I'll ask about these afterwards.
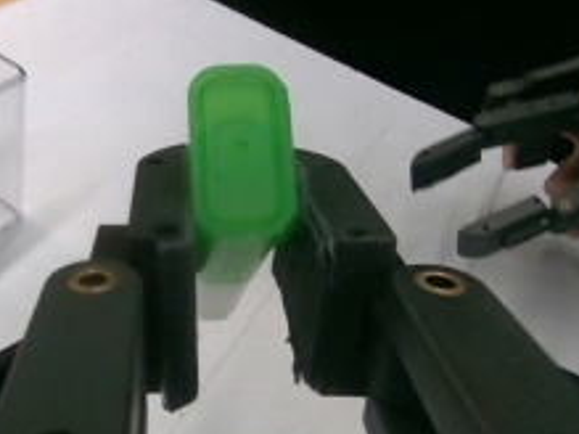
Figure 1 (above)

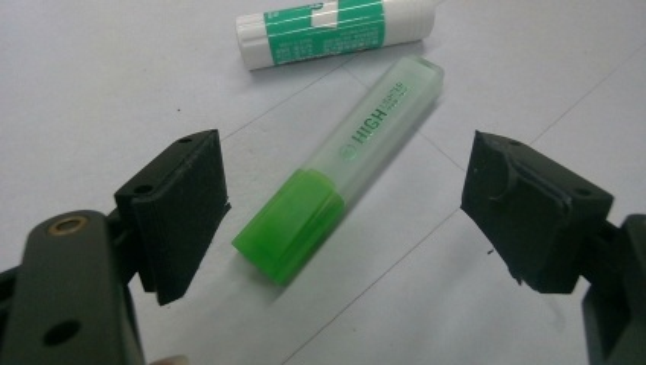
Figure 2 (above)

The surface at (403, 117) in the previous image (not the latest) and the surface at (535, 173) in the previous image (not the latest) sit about 4.4 inches from each other.
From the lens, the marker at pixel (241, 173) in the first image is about 3.7 inches away.
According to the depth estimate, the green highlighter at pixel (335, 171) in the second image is 5.1 inches from the camera.
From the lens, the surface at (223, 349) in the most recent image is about 4.6 inches away.
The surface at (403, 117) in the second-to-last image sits 19.4 inches from the camera.
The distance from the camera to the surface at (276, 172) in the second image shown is 5.8 inches.
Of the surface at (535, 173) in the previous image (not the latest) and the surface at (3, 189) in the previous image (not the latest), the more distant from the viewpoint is the surface at (535, 173) in the previous image (not the latest).
